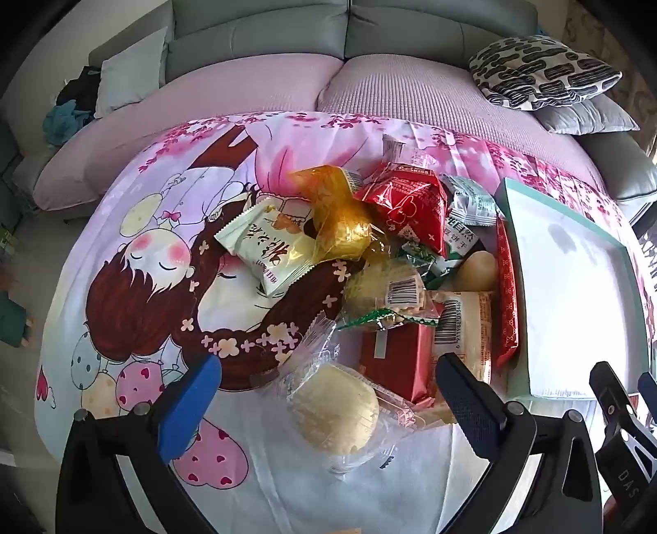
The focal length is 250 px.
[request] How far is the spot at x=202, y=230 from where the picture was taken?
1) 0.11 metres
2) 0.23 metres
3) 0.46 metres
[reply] 2)
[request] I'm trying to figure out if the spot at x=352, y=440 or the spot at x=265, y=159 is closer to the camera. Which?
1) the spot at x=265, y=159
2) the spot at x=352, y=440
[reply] 2)
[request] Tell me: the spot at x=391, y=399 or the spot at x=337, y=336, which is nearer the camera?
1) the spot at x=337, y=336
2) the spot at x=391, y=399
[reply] 2)
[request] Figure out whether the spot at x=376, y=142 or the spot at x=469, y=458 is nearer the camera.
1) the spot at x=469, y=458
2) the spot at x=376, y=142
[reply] 1)
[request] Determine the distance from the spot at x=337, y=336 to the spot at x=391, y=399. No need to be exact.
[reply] 0.06 metres
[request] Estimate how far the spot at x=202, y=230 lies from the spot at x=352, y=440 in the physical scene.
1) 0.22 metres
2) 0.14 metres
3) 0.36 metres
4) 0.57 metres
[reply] 1)
